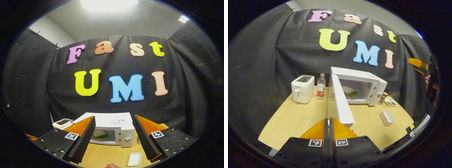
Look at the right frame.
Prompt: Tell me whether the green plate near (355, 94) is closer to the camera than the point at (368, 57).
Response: yes

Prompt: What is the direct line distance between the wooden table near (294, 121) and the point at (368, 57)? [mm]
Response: 1037 mm

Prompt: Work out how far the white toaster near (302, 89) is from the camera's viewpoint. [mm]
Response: 440 mm

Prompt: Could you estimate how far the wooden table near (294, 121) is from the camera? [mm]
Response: 315 mm

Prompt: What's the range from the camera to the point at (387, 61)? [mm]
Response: 895 mm

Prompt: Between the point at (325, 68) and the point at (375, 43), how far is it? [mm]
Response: 762 mm

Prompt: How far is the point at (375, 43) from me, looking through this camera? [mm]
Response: 779 mm

